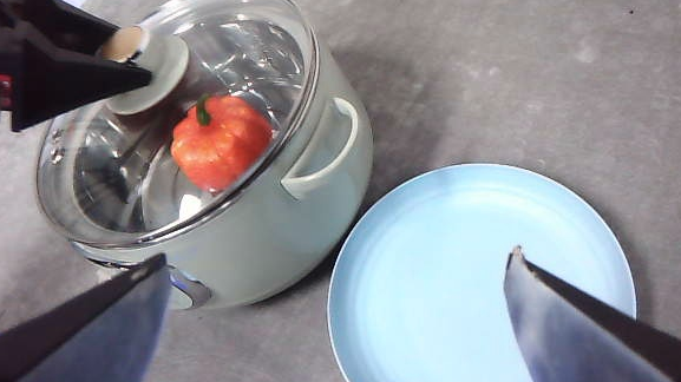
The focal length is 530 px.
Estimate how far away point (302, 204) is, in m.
0.358
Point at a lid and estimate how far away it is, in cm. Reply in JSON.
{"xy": [248, 38], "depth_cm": 45.1}
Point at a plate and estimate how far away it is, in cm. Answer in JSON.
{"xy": [483, 296], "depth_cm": 36.9}
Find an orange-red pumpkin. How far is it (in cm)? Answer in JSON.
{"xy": [221, 144], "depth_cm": 40.5}
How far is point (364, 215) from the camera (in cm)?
41.3
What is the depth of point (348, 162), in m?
0.336
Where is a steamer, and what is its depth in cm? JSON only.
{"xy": [307, 215], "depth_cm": 36.7}
